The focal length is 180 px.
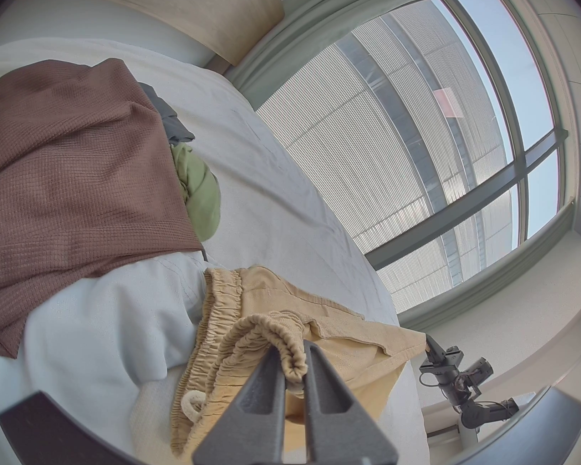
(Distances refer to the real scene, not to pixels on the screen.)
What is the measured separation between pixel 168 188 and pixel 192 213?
0.036 metres

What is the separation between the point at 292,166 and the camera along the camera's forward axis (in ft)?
2.769

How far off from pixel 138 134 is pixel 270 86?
99.2cm

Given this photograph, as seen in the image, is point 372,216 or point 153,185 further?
point 372,216

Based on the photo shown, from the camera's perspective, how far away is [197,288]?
0.455ft

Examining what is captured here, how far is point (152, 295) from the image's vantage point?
9.8 centimetres

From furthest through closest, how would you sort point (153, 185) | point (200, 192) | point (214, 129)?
point (214, 129) > point (200, 192) > point (153, 185)

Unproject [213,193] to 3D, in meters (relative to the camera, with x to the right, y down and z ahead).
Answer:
(-0.090, -0.046, 0.206)

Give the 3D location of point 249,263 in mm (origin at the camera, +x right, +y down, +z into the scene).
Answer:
(-57, 43, 250)

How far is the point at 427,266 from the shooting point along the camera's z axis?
1342mm

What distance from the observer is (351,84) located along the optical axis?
35.26 inches

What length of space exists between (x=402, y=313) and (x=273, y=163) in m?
1.758

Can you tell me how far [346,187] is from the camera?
3.873 feet

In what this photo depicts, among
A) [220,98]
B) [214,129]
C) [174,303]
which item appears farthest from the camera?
[220,98]

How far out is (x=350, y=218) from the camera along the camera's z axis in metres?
1.285

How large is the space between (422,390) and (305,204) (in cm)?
197.9

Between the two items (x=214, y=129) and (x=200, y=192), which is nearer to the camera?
(x=200, y=192)

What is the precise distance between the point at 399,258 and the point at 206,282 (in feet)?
4.774

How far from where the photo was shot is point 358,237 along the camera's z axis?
1.356m

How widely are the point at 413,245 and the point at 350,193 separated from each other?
1.979 feet

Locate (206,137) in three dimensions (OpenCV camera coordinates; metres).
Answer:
(-0.164, -0.189, 0.324)

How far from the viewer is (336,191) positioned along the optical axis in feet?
3.934

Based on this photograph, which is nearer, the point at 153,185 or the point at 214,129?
the point at 153,185
